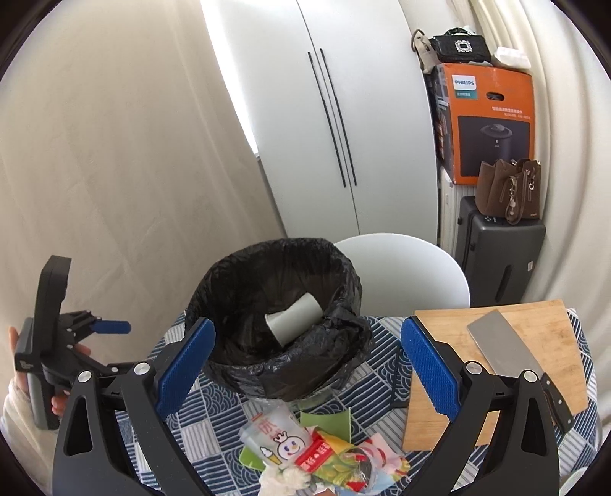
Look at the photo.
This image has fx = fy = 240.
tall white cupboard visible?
Yes
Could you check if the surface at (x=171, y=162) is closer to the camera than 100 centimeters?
Yes
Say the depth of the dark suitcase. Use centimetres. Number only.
71.0
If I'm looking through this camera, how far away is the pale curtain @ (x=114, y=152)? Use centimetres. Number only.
52.6
